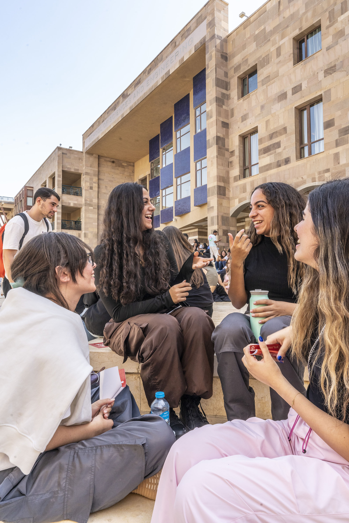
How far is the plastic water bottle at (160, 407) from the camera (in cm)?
189.9
